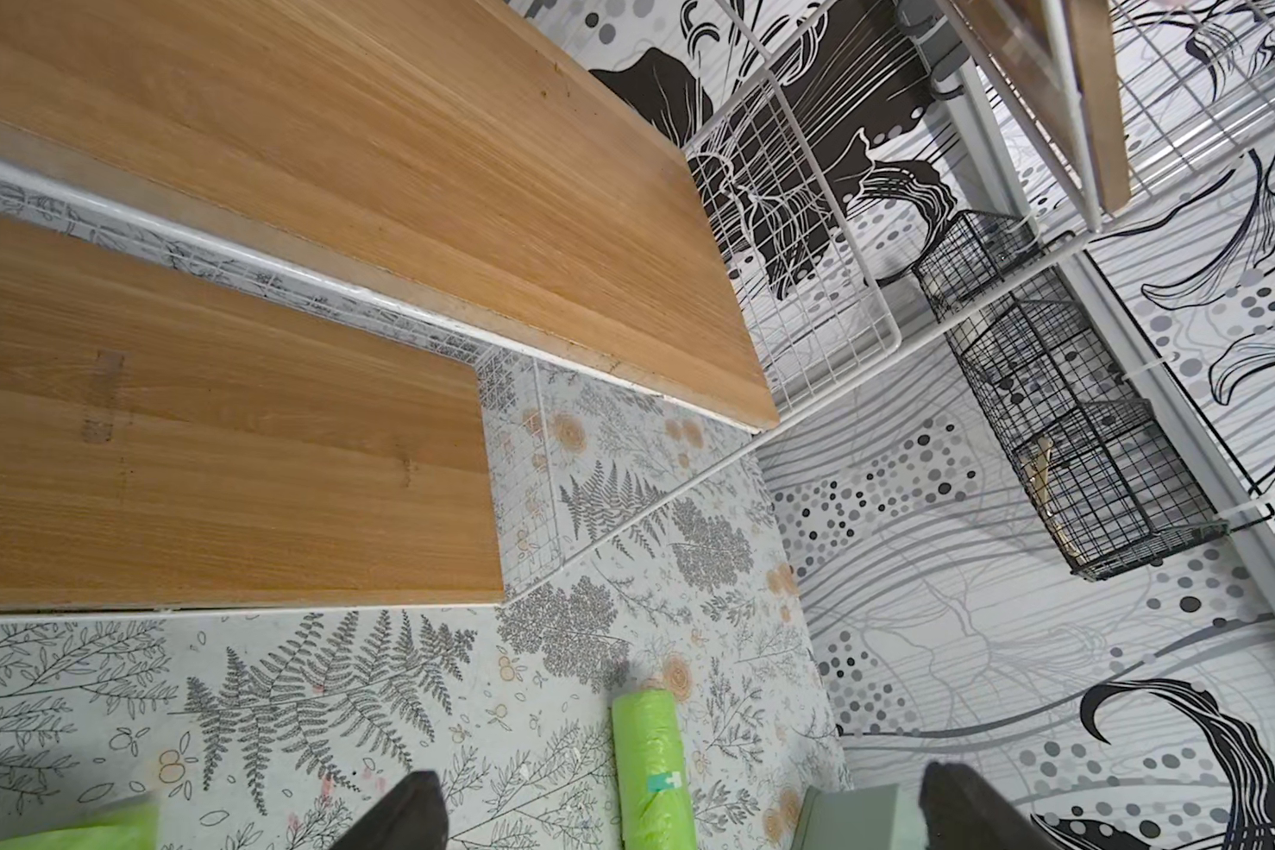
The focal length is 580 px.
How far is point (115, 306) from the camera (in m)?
0.315
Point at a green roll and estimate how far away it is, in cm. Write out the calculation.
Position in the image: (660, 829)
Edges: (622, 821), (692, 814)
Size in the image = √((692 − 622)² + (821 − 814)²) = 70 px
Actual size ≈ 5.0 cm
Distance = focal length × actual size / size in the image = 580 × 5.0 / 70 = 41.4 cm
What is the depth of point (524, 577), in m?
0.455
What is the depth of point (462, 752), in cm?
36.4
